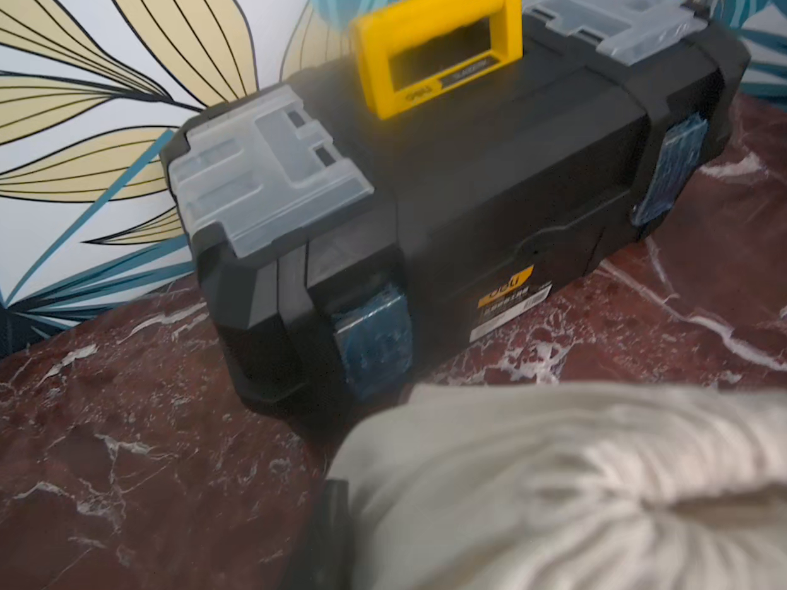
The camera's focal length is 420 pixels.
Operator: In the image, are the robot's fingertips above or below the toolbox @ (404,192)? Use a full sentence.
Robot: In the image, the robot's fingertips are below the toolbox @ (404,192).
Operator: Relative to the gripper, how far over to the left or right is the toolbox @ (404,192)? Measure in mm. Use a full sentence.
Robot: The left-right offset of the toolbox @ (404,192) with respect to the end effector is 18mm right.
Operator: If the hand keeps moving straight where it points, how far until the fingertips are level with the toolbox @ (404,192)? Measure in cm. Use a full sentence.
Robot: Ignoring sideways offset, the toolbox @ (404,192) is ahead of the fingertips along the gripper's axis by 16.3cm.
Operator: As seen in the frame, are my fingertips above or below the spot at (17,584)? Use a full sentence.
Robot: The fingertips appear above the spot at (17,584) in the frame.
